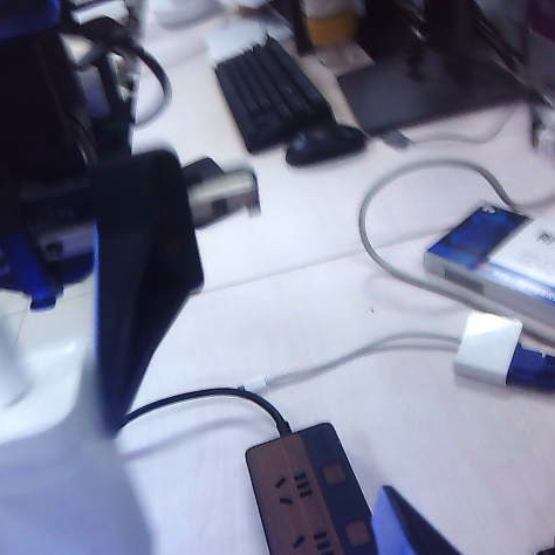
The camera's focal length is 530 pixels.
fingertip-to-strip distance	0.297 m
